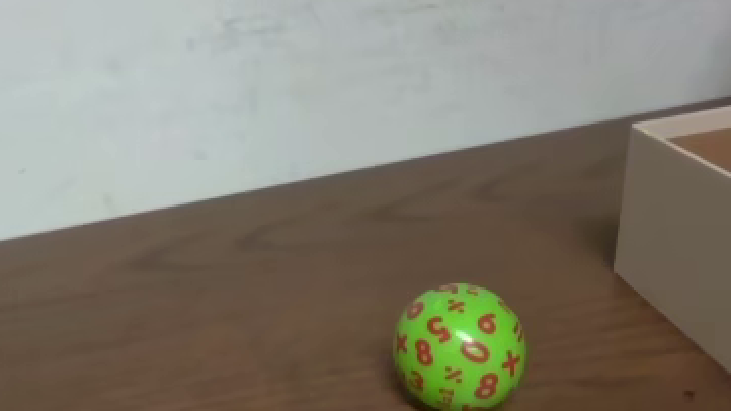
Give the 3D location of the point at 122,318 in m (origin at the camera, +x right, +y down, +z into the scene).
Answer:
(-0.170, 0.079, 0.444)

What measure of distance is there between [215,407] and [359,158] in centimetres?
32.9

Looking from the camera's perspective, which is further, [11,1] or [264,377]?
[11,1]

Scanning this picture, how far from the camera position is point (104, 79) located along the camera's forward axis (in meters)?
0.54

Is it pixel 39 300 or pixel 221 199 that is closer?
pixel 39 300

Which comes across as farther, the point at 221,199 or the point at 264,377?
the point at 221,199

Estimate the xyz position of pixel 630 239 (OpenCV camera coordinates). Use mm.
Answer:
(165, 22, 425)

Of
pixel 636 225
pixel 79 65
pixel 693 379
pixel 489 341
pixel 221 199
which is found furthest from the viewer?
pixel 221 199

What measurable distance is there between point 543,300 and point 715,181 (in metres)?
0.13

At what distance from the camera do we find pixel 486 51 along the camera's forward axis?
62.6 cm

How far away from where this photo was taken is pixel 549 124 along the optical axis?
0.68 metres

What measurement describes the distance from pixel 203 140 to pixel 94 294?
175 mm

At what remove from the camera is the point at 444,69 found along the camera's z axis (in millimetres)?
622

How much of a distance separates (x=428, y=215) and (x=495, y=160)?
0.13 meters

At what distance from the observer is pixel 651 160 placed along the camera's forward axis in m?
0.39

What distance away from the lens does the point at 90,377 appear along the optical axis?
388mm

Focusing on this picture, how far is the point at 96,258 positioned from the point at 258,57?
0.22 m

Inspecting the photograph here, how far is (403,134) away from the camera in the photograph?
0.64 m

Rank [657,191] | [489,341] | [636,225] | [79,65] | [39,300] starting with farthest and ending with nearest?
[79,65] > [39,300] > [636,225] > [657,191] > [489,341]

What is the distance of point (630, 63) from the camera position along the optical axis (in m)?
0.67

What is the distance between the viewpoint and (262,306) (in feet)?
1.46

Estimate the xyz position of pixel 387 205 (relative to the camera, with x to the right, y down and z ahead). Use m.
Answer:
(0.018, 0.001, 0.571)

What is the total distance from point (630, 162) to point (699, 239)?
69 millimetres
